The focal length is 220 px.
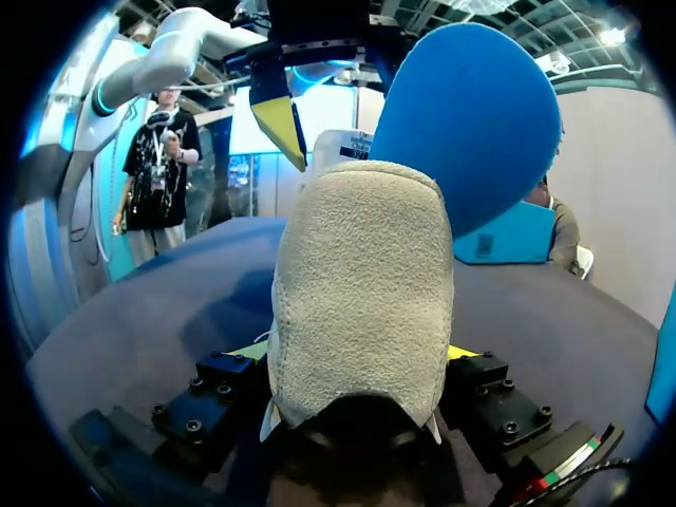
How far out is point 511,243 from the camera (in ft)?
1.268

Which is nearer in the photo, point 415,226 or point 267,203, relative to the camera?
point 415,226

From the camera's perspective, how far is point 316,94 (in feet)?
4.775

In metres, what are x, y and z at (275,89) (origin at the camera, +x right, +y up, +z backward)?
(-0.044, 0.097, -0.093)

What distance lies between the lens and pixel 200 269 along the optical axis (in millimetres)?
298

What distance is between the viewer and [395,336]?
0.207ft

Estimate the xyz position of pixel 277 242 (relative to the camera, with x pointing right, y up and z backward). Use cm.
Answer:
(-16.9, 3.9, -47.8)

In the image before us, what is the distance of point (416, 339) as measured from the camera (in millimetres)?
64

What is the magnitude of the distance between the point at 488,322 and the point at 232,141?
6.570 feet

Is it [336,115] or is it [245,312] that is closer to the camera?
[245,312]

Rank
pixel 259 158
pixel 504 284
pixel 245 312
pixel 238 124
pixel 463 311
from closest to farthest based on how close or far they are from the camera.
pixel 245 312, pixel 463 311, pixel 504 284, pixel 238 124, pixel 259 158

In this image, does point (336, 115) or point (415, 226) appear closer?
point (415, 226)

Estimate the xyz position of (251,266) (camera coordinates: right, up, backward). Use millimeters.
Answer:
(-160, -11, -328)

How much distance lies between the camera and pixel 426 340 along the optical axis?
0.065 metres

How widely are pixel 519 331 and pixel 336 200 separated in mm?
234

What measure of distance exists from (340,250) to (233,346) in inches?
5.73

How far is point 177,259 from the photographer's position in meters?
0.332

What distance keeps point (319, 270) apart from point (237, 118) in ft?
6.631

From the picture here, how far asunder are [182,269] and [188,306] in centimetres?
14.1

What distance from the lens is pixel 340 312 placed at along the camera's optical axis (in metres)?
0.065

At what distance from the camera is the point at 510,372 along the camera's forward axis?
0.425 ft

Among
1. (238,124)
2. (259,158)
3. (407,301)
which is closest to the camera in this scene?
(407,301)

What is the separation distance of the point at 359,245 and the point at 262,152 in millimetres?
1874
